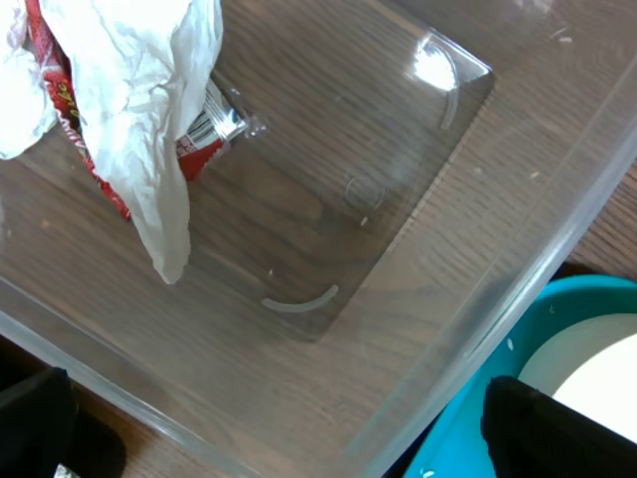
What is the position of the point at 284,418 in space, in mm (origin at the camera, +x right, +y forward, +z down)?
(-18, 228, 96)

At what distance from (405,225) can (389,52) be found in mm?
80

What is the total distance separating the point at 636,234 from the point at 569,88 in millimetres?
77

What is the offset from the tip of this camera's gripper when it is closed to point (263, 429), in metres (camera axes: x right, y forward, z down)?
(-0.021, 0.134, 0.068)

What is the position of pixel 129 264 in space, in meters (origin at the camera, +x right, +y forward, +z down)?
(-0.097, 0.213, 0.013)

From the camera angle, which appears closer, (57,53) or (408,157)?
(57,53)

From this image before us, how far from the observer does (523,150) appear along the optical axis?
210mm

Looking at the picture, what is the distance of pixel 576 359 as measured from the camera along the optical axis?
18.0cm

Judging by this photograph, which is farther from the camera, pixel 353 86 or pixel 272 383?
pixel 272 383

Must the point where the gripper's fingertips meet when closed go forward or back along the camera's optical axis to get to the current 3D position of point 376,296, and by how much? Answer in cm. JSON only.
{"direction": "forward", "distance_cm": 12.4}

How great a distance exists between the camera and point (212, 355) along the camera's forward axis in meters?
0.22

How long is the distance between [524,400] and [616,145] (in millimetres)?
175

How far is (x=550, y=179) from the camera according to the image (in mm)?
212

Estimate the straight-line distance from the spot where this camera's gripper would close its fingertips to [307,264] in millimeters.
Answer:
122

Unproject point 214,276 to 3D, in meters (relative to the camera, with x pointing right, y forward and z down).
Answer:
(-0.053, 0.214, 0.019)

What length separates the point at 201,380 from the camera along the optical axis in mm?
224

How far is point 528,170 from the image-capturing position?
0.693 ft

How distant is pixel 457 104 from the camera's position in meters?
0.20

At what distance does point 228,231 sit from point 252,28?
0.10 m

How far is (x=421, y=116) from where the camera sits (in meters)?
0.20

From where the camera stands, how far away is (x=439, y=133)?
0.21 metres

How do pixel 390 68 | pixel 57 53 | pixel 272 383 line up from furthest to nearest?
1. pixel 272 383
2. pixel 390 68
3. pixel 57 53

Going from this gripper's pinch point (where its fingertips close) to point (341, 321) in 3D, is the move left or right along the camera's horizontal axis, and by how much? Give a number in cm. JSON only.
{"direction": "right", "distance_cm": 2.1}

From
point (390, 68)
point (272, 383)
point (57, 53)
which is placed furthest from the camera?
point (272, 383)

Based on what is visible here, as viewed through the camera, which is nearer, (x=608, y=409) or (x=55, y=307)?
(x=608, y=409)

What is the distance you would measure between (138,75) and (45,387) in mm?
122
